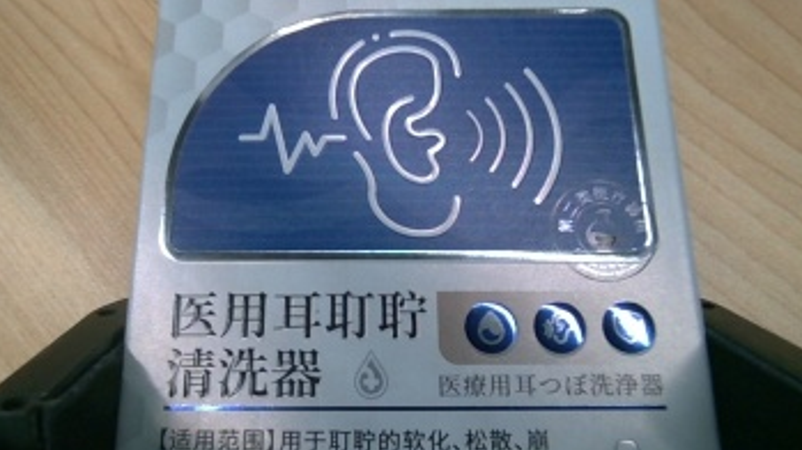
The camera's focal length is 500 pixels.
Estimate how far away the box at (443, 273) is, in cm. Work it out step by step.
True size: about 8.1 cm
Edge pixels: (134, 273), (692, 273)
Size in pixels = 692 - 134 = 558 px
Depth = focal length * true size / size in pixels = 500 * 8.1 / 558 = 7.3 cm
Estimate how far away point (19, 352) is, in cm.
11.2
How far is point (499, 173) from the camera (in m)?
0.07
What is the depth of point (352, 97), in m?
0.08
